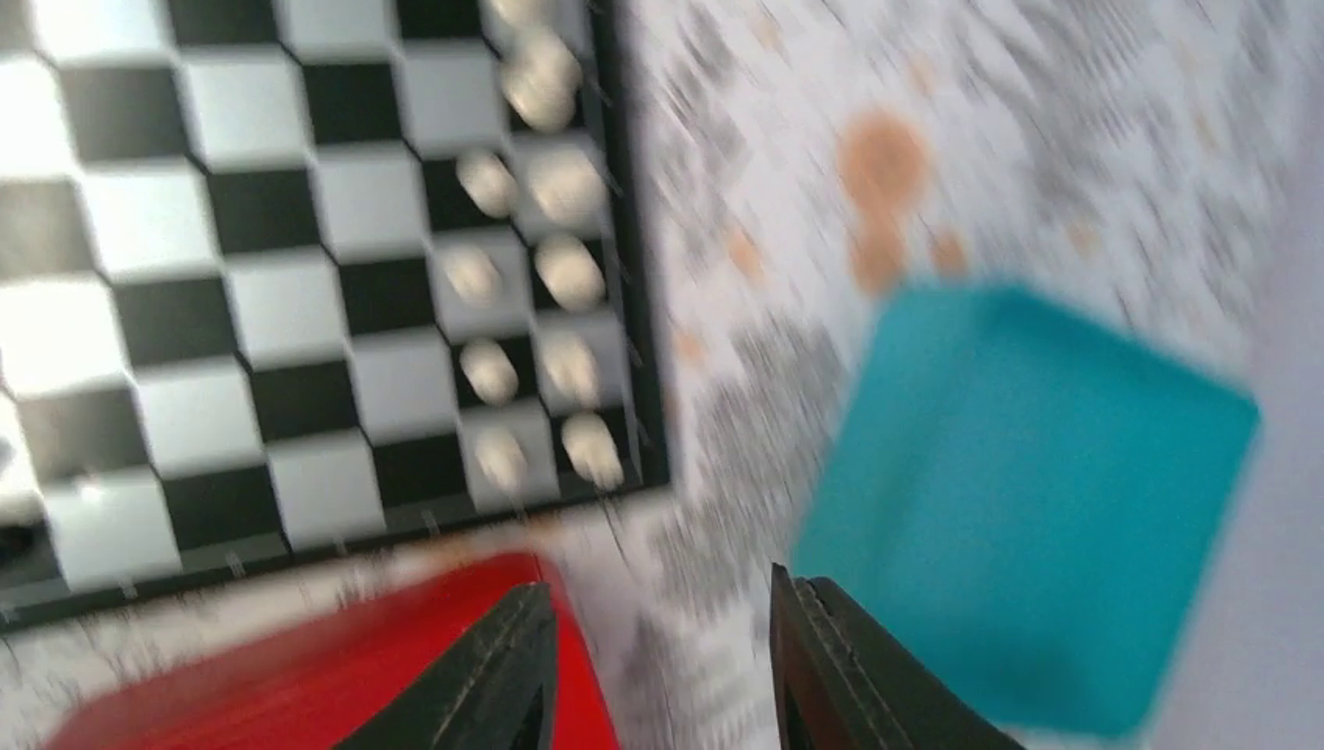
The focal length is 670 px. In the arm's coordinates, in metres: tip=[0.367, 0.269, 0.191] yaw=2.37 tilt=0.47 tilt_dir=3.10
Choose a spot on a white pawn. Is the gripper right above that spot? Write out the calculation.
White pawn: pixel (586, 436)
Where the gripper would land: (528, 416)
Offset right in the picture ≈ 0.021 m
Offset up in the picture ≈ -0.009 m
Picture right, in the arm's axes = (cos(yaw), sin(yaw)) = (cos(2.37), sin(2.37)) = (-0.717, 0.697)
Picture up, in the arm's axes = (-sin(yaw), cos(yaw)) = (-0.697, -0.717)
Move = offset right × picture right + offset up × picture up = 0.021 × (-0.717, 0.697) + (-0.009) × (-0.697, -0.717) = (-0.009, 0.021) m
Target = tip + move = (0.367, 0.269) + (-0.009, 0.021) = (0.358, 0.290) m
Distance to move = √((-0.009)² + 0.021²) = 0.023 m
Lined up (within 0.02 m)? 0.023 ≥ 0.02, so no
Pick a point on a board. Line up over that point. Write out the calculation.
Board: pixel (255, 421)
Where the gripper would land: (528, 416)
Offset right in the picture ≈ -0.090 m
Offset up in the picture ≈ 0.005 m
Picture right, in the arm's axes = (cos(yaw), sin(yaw)) = (cos(2.37), sin(2.37)) = (-0.717, 0.697)
Picture up, in the arm's axes = (-sin(yaw), cos(yaw)) = (-0.697, -0.717)
Move = offset right × picture right + offset up × picture up = -0.090 × (-0.717, 0.697) + 0.005 × (-0.697, -0.717) = (0.061, -0.066) m
Target = tip + move = (0.367, 0.269) + (0.061, -0.066) = (0.428, 0.203) m
Distance to move = √(0.061² + (-0.066)²) = 0.090 m
Lined up already (within 0.02 m)? 0.090 ≥ 0.02, so no
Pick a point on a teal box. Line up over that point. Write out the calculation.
Teal box: pixel (1014, 522)
Where the gripper would land: (528, 416)
Offset right in the picture ≈ 0.246 m
Offset up in the picture ≈ -0.077 m
Picture right, in the arm's axes = (cos(yaw), sin(yaw)) = (cos(2.37), sin(2.37)) = (-0.717, 0.697)
Picture up, in the arm's axes = (-sin(yaw), cos(yaw)) = (-0.697, -0.717)
Move = offset right × picture right + offset up × picture up = 0.246 × (-0.717, 0.697) + (-0.077) × (-0.697, -0.717) = (-0.123, 0.227) m
Target = tip + move = (0.367, 0.269) + (-0.123, 0.227) = (0.244, 0.496) m
Distance to move = √((-0.123)² + 0.227²) = 0.258 m
Lined up already (within 0.02 m)? 0.258 ≥ 0.02, so no
